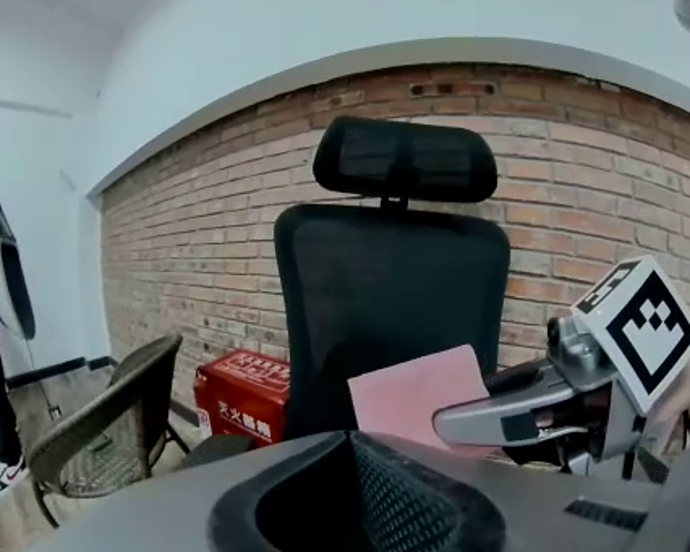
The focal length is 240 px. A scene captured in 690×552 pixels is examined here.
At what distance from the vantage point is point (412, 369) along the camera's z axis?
0.19m

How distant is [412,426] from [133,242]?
172.9 cm

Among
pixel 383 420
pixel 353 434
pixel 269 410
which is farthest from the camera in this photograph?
pixel 269 410

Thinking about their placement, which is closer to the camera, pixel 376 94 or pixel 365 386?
pixel 365 386

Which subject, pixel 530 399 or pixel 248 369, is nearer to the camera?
pixel 530 399

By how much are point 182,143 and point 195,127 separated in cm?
20.4

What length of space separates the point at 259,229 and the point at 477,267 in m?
0.68

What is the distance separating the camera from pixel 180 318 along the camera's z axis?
103.2cm

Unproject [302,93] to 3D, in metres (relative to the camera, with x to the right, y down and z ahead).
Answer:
(-0.143, -0.630, 0.749)

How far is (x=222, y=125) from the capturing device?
2.927ft

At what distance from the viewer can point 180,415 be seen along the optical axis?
109.6 centimetres

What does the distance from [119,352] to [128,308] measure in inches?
21.88

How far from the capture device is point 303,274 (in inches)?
19.56

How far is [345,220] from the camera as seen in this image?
1.752 ft

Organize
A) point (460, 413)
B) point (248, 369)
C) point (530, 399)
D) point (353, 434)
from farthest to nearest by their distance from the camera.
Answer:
point (248, 369) → point (460, 413) → point (530, 399) → point (353, 434)

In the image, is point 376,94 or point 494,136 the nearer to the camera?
point 494,136

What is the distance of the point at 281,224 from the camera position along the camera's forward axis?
0.52 meters

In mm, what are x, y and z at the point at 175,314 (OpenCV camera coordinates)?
(-830, 170, 1049)

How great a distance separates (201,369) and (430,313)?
72.2 centimetres

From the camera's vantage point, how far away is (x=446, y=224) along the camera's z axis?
0.54m

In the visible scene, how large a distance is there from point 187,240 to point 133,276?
656mm

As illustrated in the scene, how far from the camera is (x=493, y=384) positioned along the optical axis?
17.9 cm

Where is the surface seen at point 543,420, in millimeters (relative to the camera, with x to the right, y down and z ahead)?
(133, 91, 117)
